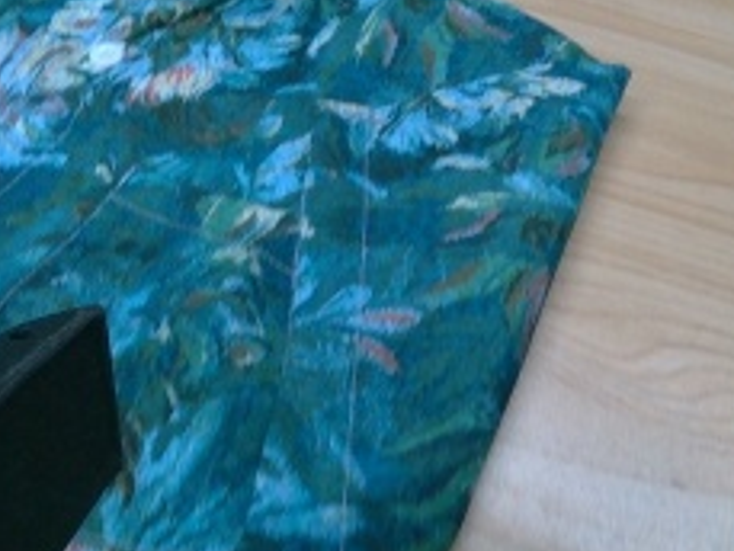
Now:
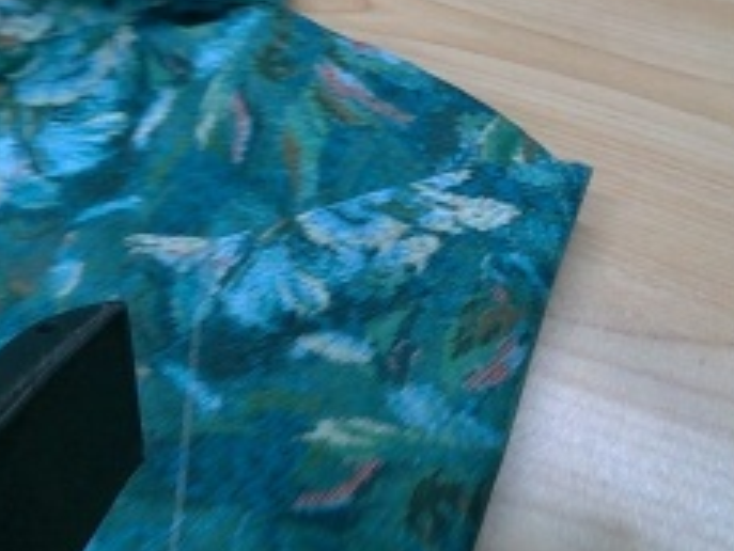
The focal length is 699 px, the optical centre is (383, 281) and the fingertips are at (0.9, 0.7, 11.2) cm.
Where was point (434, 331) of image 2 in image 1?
[533, 145]
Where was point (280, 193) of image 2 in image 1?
[418, 83]
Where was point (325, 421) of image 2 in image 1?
[461, 197]
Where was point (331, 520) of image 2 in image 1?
[470, 241]
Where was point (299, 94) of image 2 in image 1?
[434, 20]
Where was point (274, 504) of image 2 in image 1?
[429, 240]
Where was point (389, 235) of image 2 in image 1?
[499, 99]
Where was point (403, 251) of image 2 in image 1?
[509, 107]
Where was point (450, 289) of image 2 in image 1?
[542, 125]
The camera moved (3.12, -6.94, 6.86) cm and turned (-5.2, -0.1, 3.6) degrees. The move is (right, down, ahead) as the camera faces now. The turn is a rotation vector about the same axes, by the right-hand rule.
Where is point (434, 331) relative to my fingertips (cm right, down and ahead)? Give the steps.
Match in image 1: (533, 145)
Lens distortion: small
Corrected for the turn = (533, 145) rotated by (5.2, 0.1, -3.6) degrees = (527, 68)
Disparity in y = 68 - 331 = -263 px
Pixels from centre = 68 - 281 = -213 px
Depth = (focal length × move down - pixels from centre × move ahead) / disparity = (699 × (-6.94) - (-213) × 6.86) / (-263) = (-4851.06 - (-1461.18)) / (-263) = -3389.88 / (-263) = 12.9 cm
Right of the camera = (x - centre x) × depth / focal length = (434 - 383) × 12.9 / 699 = 0.9 cm
Down from the camera = (y - centre y) × depth / focal length = (331 - 281) × 12.9 / 699 = 0.9 cm
Offset = (right, down, depth) - fingertips = (0.9, 0.9, 12.9) - (0.9, 0.7, 11.2) = (0.0, 0.2, 1.7) cm
Between the fingers? maybe
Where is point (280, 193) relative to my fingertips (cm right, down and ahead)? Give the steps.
Match in image 1: (418, 83)
Lens distortion: small
Corrected for the turn = (418, 83) rotated by (5.2, 0.1, -3.6) degrees = (405, 11)
Disparity in y = 11 - 193 = -182 px
Pixels from centre = 11 - 281 = -270 px
Depth = (focal length × move down - pixels from centre × move ahead) / disparity = (699 × (-6.94) - (-270) × 6.86) / (-182) = (-4851.06 - (-1852.2)) / (-182) = -2998.86 / (-182) = 16.5 cm
Right of the camera = (x - centre x) × depth / focal length = (280 - 383) × 16.5 / 699 = -2.4 cm
Down from the camera = (y - centre y) × depth / focal length = (193 - 281) × 16.5 / 699 = -2.1 cm
Offset = (right, down, depth) - fingertips = (-2.4, -2.1, 16.5) - (0.9, 0.7, 11.2) = (-3.3, -2.8, 5.3) cm
Between the fingers? no
